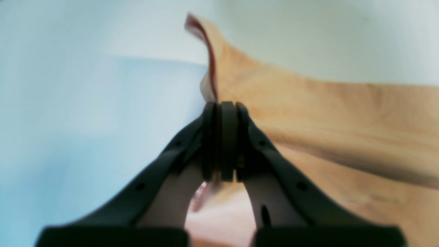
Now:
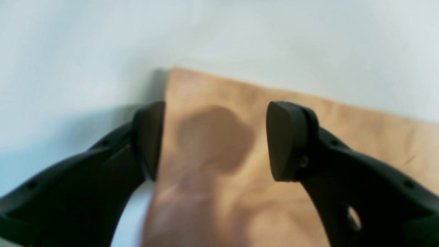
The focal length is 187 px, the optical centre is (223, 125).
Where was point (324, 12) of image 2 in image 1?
[288, 10]
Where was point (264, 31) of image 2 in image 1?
[237, 35]
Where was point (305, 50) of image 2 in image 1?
[271, 43]
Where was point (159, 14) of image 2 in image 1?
[164, 37]
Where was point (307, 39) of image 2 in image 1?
[272, 35]
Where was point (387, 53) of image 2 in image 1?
[349, 32]
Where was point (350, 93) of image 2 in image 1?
[310, 71]
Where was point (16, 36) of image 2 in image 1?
[88, 65]
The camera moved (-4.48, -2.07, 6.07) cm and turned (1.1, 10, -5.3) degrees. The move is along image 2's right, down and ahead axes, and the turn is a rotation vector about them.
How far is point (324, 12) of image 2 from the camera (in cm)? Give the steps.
In image 1: (288, 10)
Lens distortion: small
With the camera's turn undone = (288, 10) rotated by (-1.1, -10, 5.3) degrees = (262, 25)
Shift in x = 262 − 324 = -62 px
Pixels from centre = 262 − 223 = 39 px
Depth = (focal length × move right − pixels from centre × move ahead) / shift = (187 × (-4.48) − 39 × 6.07) / (-62) = (-837.76 − 236.73) / (-62) = -1074.49 / (-62) = 17.3 cm
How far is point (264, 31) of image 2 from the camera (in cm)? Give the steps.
In image 1: (237, 35)
Lens distortion: small
With the camera's turn undone = (237, 35) rotated by (-1.1, -10, 5.3) degrees = (212, 40)
Shift in x = 212 − 264 = -52 px
Pixels from centre = 212 − 223 = -11 px
Depth = (focal length × move right − pixels from centre × move ahead) / shift = (187 × (-4.48) − (-11) × 6.07) / (-52) = (-837.76 − (-66.77)) / (-52) = -770.99 / (-52) = 14.8 cm
